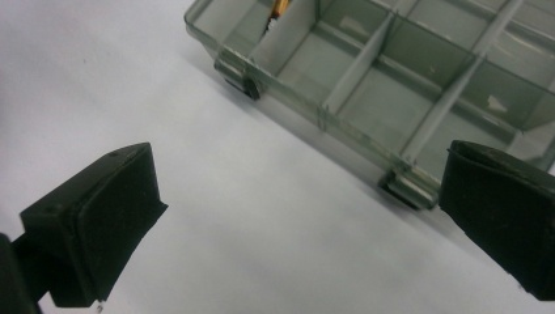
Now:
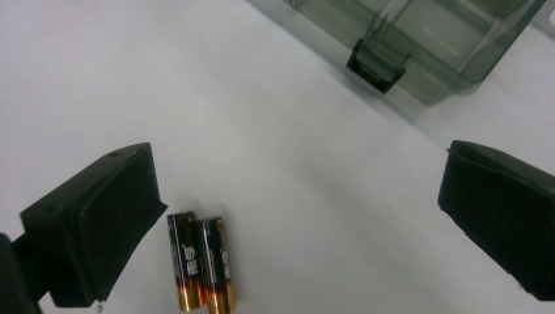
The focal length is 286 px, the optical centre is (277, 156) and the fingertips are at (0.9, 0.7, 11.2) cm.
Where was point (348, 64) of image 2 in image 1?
[380, 184]
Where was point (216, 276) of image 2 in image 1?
out of view
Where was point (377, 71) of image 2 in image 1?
[409, 199]
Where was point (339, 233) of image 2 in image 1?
out of view
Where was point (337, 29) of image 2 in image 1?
[365, 153]
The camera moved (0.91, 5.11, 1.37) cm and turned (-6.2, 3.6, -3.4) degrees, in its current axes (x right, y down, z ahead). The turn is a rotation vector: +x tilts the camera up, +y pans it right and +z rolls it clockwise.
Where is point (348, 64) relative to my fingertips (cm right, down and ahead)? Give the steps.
Match in image 1: (380, 184)
Lens distortion: small
With the camera's turn undone = (380, 184) rotated by (6.2, -3.6, 3.4) degrees = (359, 158)
Shift in y = 158 - 64 = 94 px
Pixels from centre = 158 - 156 = 2 px
Depth = (focal length · move down - pixels from centre · move ahead) / shift = (286 · 5.11 - 2 · 1.37) / 94 = (1461.46 - 2.74) / 94 = 1458.72 / 94 = 15.5 cm
Right of the camera = (x - centre x) · depth / focal length = (348 - 277) · 15.5 / 286 = 3.8 cm
Down from the camera = (y - centre y) · depth / focal length = (64 - 156) · 15.5 / 286 = -5.0 cm
Offset = (right, down, depth) - fingertips = (3.8, -5.0, 15.5) - (0.9, 0.7, 11.2) = (2.9, -5.7, 4.3) cm
Is that point where the fingertips would close? no
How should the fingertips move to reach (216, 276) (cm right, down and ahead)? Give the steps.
Match in image 1: out of view, so can't triangulate
Depth ≈ 14.4 cm
Right of the camera = (x - centre x) · depth / focal length = (216 - 277) · 14.4 / 286 = -3.1 cm
Down from the camera = (y - centre y) · depth / focal length = (276 - 156) · 14.4 / 286 = 6.0 cm
Offset = (right, down, depth) - fingertips = (-3.1, 6.0, 14.4) - (0.9, 0.7, 11.2) = (-4.0, 5.3, 3.2) cm
Is that point where the fingertips would close? no
